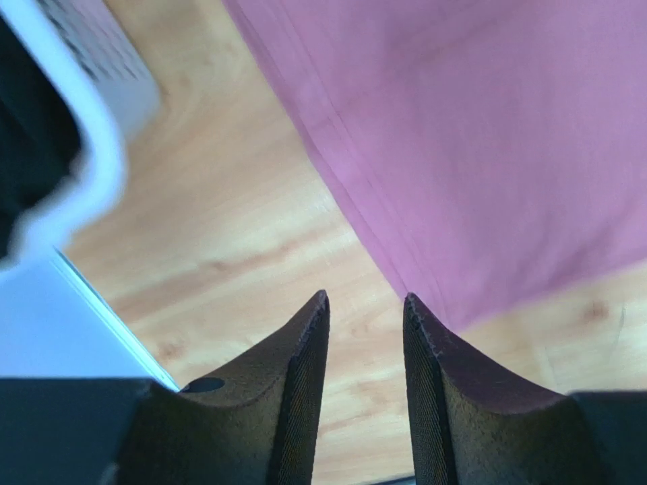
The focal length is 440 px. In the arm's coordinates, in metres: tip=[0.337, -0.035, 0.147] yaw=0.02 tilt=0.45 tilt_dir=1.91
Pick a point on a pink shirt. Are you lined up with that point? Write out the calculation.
Pink shirt: at (558, 132)
Going straight down, the gripper lands at: (400, 182)
Offset right in the image ≈ 0.088 m
Offset up in the image ≈ 0.035 m
Image right, in the arm's axes = (cos(yaw), sin(yaw)) = (cos(0.02), sin(0.02)) = (1.000, 0.020)
Image up, in the arm's axes = (-sin(yaw), cos(yaw)) = (-0.020, 1.000)
Move = offset right × image right + offset up × image up = 0.088 × (1.000, 0.020) + 0.035 × (-0.020, 1.000) = (0.087, 0.037) m
New position = tip + move = (0.337, -0.035) + (0.087, 0.037) = (0.424, 0.002) m
Length of the move = √(0.087² + 0.037²) = 0.095 m
Lined up (within 0.02 m)? 0.095 ≥ 0.02, so no
